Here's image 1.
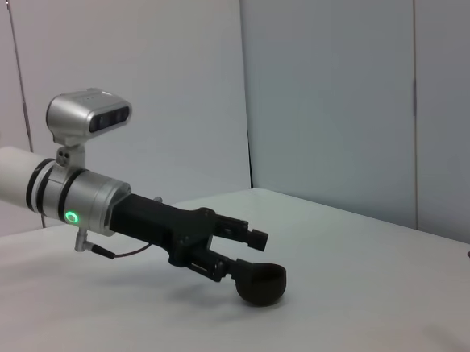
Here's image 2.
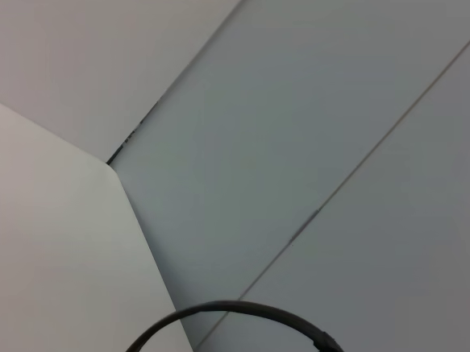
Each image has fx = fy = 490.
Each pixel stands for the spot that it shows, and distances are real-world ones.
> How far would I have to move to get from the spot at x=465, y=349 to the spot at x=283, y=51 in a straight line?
Around 444 millimeters
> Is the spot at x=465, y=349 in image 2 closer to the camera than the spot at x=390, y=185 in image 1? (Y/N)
Y
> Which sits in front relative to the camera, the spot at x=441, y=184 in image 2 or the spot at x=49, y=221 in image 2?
The spot at x=441, y=184 in image 2
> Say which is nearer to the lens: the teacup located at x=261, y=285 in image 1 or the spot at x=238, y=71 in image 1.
The teacup located at x=261, y=285 in image 1
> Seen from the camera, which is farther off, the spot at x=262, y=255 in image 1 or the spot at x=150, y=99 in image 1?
The spot at x=150, y=99 in image 1
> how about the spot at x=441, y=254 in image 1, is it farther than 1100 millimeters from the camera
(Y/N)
N
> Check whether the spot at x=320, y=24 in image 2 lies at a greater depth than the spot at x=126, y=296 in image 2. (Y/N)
Y
